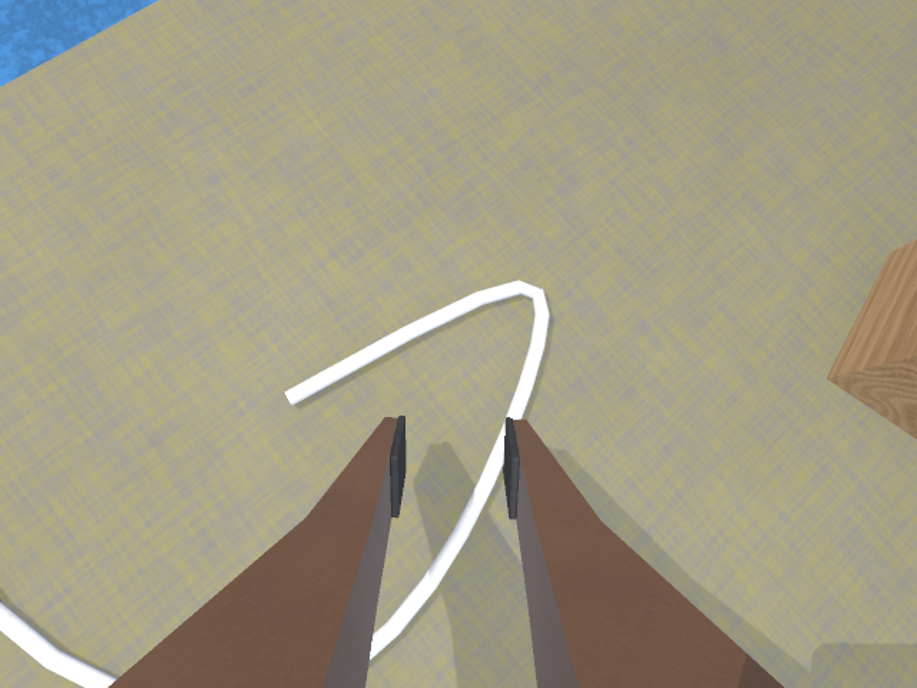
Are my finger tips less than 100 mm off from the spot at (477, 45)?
No
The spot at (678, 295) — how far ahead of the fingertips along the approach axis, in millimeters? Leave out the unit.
51
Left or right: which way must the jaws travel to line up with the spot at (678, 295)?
right
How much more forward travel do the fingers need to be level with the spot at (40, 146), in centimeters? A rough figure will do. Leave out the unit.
6
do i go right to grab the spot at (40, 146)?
No
